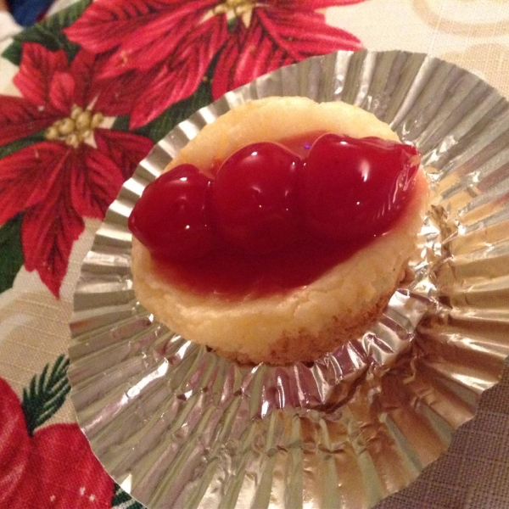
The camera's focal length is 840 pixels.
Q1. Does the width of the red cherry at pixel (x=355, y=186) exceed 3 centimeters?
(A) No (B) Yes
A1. A

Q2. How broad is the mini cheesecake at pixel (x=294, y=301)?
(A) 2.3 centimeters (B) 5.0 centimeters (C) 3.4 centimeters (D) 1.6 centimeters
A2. B

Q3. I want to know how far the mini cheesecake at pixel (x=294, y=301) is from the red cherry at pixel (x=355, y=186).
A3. 2.2 centimeters.

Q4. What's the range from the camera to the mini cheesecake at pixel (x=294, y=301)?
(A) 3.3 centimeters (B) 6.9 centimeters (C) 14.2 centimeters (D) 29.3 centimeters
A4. C

